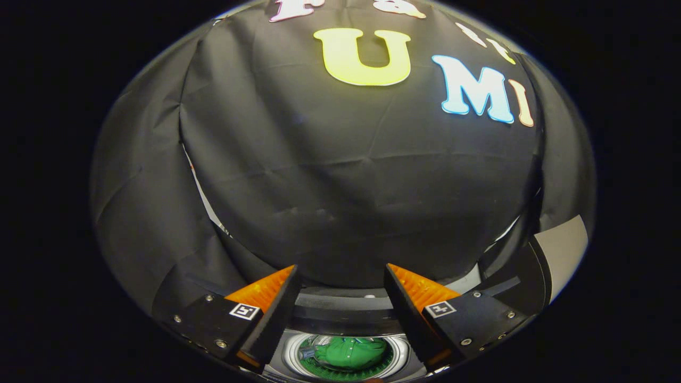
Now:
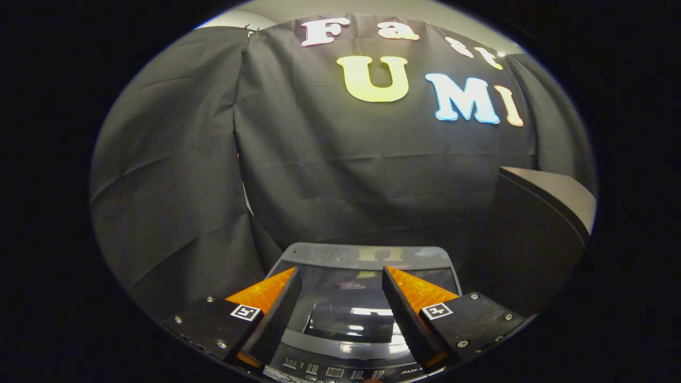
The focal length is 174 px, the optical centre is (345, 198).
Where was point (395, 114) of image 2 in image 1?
[390, 103]
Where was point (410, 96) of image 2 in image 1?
[413, 79]
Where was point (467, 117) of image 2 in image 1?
[479, 112]
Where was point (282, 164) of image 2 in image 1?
[244, 174]
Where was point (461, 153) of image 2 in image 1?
[466, 155]
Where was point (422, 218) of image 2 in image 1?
[414, 225]
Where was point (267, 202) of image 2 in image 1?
[236, 218]
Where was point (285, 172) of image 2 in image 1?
[249, 183]
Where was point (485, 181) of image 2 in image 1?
[488, 186]
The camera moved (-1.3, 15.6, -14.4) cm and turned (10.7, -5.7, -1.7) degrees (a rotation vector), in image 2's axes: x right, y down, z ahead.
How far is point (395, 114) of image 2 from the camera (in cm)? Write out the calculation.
Match in image 1: (390, 103)
Lens distortion: too large to triangulate
Depth ≈ 63.4 cm
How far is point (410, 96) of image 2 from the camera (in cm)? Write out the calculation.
Match in image 1: (413, 79)
Lens distortion: too large to triangulate
Depth ≈ 60.0 cm
